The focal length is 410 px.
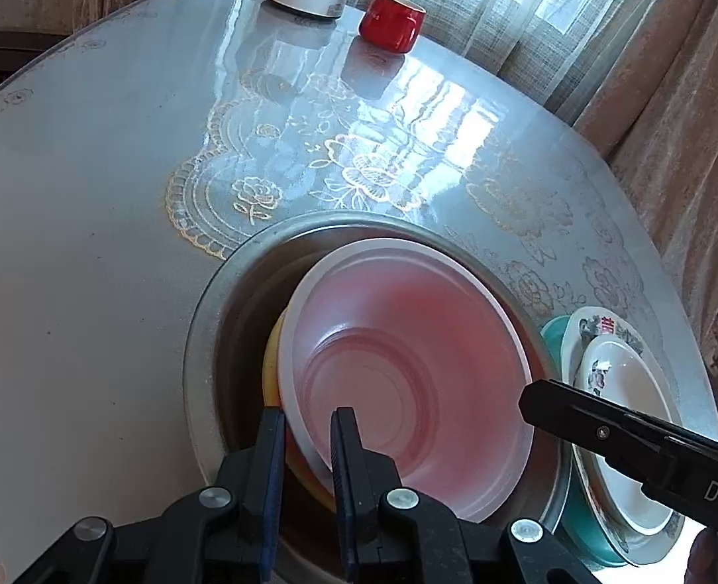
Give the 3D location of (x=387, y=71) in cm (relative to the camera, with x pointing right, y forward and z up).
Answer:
(4.7, 49.9, 30.1)

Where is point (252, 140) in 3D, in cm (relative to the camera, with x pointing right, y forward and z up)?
(-7.7, 28.3, 11.5)

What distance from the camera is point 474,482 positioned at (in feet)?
0.49

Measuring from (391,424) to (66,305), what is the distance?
164 mm

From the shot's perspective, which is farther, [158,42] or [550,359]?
[158,42]

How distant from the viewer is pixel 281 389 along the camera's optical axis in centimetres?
11.6

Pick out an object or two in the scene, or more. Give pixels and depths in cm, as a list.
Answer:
- red mug (390, 21): 51.2 cm
- steel basin (205, 352): 12.2 cm
- round table (12, 246): 15.6 cm

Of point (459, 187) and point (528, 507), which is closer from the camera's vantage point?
point (528, 507)

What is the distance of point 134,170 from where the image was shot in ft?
0.72

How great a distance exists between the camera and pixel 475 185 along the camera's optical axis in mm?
390

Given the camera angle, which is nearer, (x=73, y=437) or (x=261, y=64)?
(x=73, y=437)

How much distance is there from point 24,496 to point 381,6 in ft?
2.21

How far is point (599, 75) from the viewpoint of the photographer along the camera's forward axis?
892mm

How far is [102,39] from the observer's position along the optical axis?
11.89 inches

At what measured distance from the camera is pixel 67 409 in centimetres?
13.2

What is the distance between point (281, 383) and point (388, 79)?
47.2 centimetres

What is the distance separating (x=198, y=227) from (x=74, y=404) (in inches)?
4.69

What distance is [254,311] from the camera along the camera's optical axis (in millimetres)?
143
